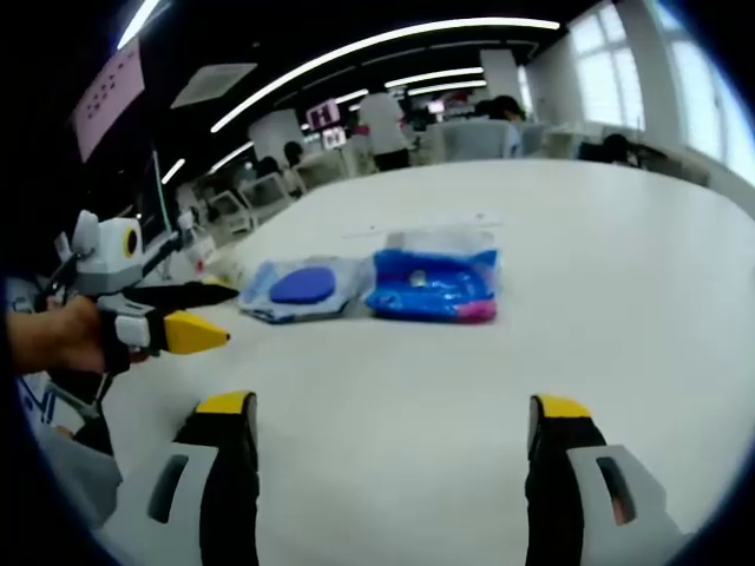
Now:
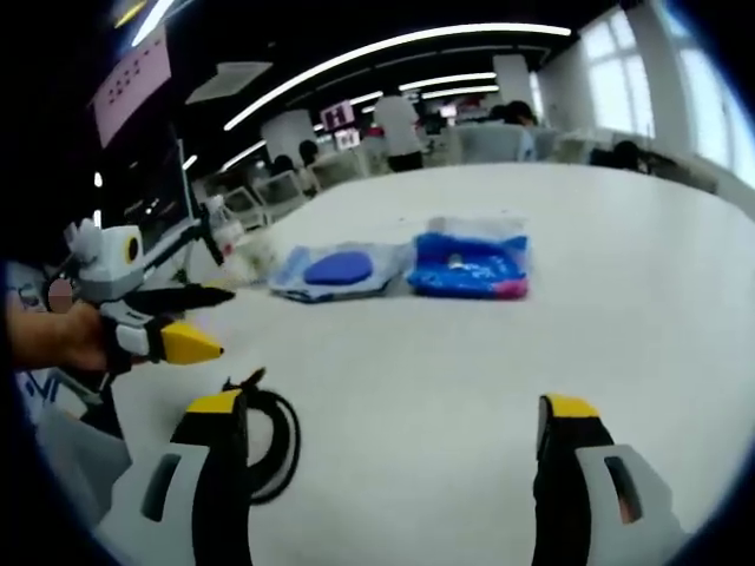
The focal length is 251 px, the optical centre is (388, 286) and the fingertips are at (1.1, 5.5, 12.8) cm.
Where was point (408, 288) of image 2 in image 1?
[367, 310]
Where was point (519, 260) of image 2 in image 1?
[488, 276]
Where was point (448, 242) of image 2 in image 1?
[409, 259]
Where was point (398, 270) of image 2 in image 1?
[356, 291]
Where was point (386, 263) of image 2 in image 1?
[348, 280]
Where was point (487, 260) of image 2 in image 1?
[454, 276]
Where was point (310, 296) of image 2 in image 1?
[274, 316]
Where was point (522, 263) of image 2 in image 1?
[490, 281]
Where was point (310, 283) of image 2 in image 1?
[275, 302]
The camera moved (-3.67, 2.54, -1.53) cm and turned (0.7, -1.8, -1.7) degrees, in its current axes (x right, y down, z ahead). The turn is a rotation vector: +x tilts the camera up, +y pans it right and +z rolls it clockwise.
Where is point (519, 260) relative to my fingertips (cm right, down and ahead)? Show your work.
Match in image 1: (488, 276)
Lens distortion: too large to triangulate
Estimated depth: about 24.4 cm
Right of the camera: about 14.2 cm
Down from the camera: about -2.9 cm
Offset = (right, down, depth) - fingertips = (14.2, -2.9, 24.4) - (1.1, 5.5, 12.8) = (13.1, -8.4, 11.6) cm
Would the fingertips close on that exact spot? no
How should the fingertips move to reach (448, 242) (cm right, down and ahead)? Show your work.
Match in image 1: (409, 259)
Lens distortion: too large to triangulate
Estimated depth: about 27.7 cm
Right of the camera: about 6.9 cm
Down from the camera: about -5.1 cm
Offset = (right, down, depth) - fingertips = (6.9, -5.1, 27.7) - (1.1, 5.5, 12.8) = (5.8, -10.6, 14.9) cm
Would the fingertips close on that exact spot? no
